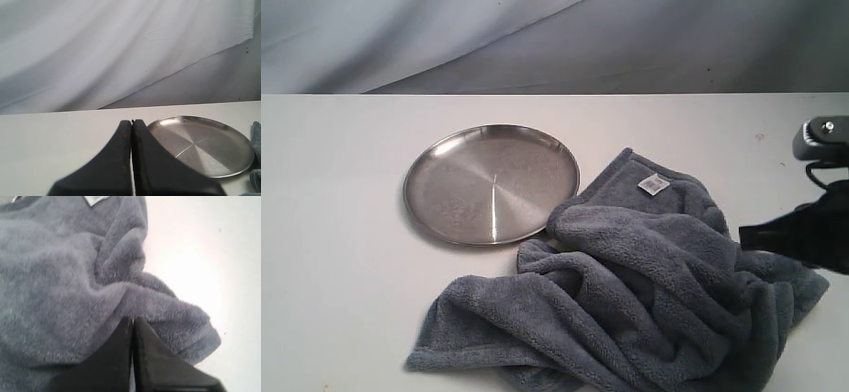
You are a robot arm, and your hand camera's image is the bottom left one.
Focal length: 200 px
The distance between the camera and the towel at (73, 277) comes out to seventeen centimetres.
Out of the surface at (78, 278) and the surface at (221, 250), closest to the camera is the surface at (78, 278).
The surface at (60, 318) lies at roughly sixteen centimetres from the camera.
The distance between the lens and the surface at (163, 352) is eight centimetres.
The distance separating the towel at (73, 277) and the surface at (28, 284) is roughly four centimetres.
In this photo, of the surface at (28, 272) and the surface at (165, 368), the one closer to the camera is the surface at (165, 368).
The estimated depth of the surface at (28, 284) from the camera is seventeen centimetres.
